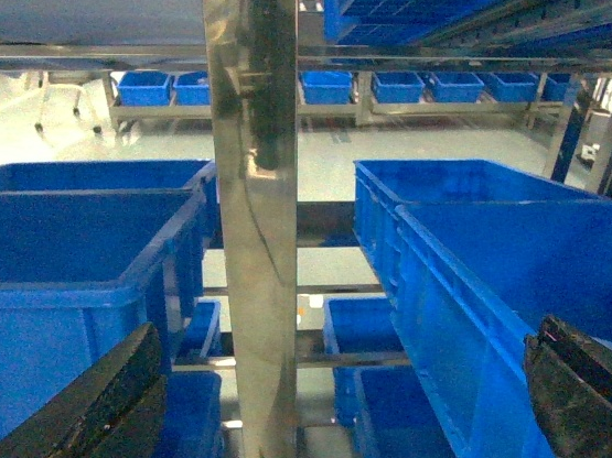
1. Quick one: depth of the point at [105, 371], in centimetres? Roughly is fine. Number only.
8
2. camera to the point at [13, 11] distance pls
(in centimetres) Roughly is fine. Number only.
26
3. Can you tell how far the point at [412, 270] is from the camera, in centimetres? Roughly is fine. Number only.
54
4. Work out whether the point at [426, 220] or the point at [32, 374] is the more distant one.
point at [426, 220]
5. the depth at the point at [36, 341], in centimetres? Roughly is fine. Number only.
35
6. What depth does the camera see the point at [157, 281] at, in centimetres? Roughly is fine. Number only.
43
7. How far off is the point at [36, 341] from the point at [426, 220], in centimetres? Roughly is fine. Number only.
45
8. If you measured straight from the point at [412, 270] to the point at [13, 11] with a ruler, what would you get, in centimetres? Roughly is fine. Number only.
44
